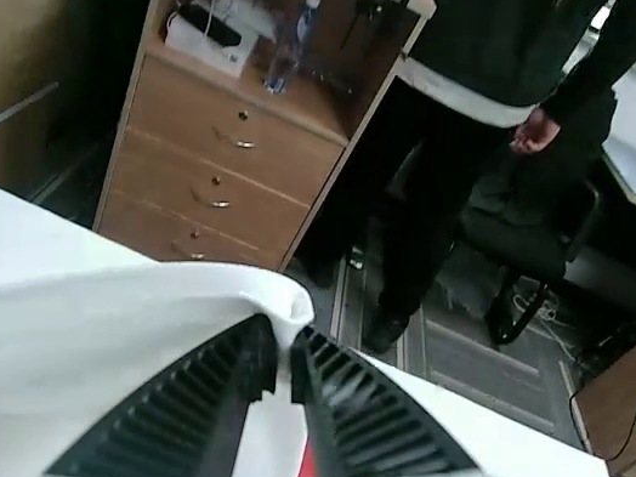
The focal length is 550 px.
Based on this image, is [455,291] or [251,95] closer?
[251,95]

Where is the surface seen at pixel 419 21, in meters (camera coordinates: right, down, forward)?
(0.220, -0.472, 1.208)

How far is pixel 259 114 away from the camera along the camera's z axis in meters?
1.303

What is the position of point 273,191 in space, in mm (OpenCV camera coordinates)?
(-114, -122, 1406)

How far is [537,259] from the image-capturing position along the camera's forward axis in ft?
5.720

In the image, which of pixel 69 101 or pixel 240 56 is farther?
pixel 69 101

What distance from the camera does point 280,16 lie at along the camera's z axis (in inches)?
56.46

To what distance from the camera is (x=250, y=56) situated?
1.441 m

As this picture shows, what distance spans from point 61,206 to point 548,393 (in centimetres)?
168.9

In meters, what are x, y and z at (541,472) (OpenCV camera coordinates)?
(0.241, 0.252, 0.589)

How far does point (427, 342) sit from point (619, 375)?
0.644 metres

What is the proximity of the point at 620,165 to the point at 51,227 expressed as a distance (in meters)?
1.858

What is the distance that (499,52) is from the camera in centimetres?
123.3

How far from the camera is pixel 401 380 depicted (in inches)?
23.94

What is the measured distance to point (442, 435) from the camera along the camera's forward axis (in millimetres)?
90

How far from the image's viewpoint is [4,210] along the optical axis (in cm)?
55.5

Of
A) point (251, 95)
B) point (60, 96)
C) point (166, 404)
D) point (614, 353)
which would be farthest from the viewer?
point (614, 353)

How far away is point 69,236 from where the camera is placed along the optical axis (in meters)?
0.566

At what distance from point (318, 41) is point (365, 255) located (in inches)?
33.68

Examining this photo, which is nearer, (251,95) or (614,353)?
(251,95)

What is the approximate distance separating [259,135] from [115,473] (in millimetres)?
1287

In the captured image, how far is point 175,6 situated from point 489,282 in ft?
5.171

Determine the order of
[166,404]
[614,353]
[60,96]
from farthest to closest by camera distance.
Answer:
[614,353], [60,96], [166,404]
